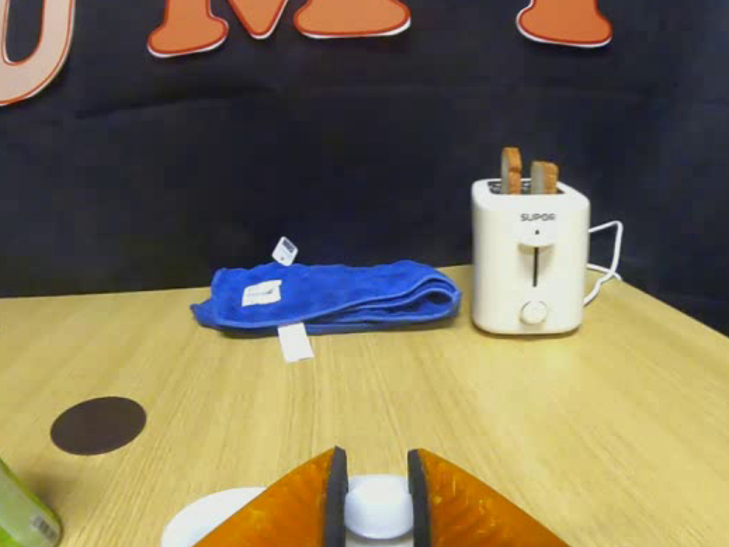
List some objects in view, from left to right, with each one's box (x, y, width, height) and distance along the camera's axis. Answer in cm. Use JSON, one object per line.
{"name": "dark brown round coaster", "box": [51, 397, 95, 59], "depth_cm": 32.0}
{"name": "blue towel", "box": [191, 260, 270, 75], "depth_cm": 57.6}
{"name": "white toaster", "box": [471, 179, 119, 156], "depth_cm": 46.2}

